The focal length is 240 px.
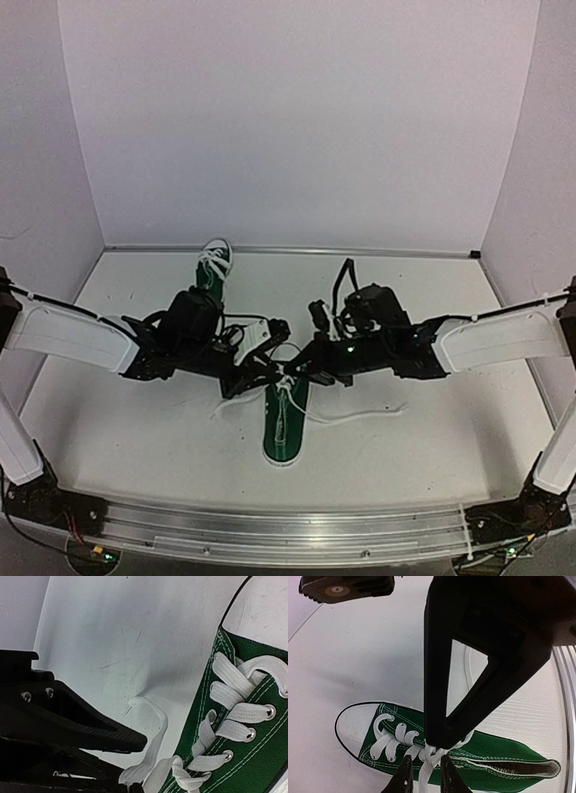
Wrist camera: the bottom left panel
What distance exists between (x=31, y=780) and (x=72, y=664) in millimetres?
298

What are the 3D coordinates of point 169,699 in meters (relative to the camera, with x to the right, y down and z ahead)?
(0.024, 0.014, 0.227)

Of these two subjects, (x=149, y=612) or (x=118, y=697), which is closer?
(x=149, y=612)

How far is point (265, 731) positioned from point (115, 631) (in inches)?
8.80

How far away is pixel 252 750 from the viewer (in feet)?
0.418

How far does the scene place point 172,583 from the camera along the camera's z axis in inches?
8.92

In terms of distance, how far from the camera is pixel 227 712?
0.423 feet

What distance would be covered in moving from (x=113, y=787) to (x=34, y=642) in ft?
1.807

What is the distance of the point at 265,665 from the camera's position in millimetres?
115

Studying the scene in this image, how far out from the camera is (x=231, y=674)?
0.128 metres

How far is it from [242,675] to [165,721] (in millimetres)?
111

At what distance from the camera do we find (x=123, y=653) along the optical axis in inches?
11.13

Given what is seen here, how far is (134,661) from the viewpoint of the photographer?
266 mm

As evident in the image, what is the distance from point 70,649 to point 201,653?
0.261 metres

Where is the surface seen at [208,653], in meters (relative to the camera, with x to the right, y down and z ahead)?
(0.056, -0.025, 0.195)

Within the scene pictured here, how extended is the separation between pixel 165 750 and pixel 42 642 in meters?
0.416

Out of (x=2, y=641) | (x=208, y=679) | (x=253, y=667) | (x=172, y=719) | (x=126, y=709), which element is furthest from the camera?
(x=2, y=641)

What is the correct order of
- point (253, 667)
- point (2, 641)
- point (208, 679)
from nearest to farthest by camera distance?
point (253, 667)
point (208, 679)
point (2, 641)

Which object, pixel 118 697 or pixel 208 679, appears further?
pixel 118 697

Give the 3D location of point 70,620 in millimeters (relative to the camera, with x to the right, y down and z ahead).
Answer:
(-130, -113, 396)

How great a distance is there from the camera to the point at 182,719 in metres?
0.214

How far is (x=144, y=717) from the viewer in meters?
0.251

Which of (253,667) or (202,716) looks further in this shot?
(202,716)
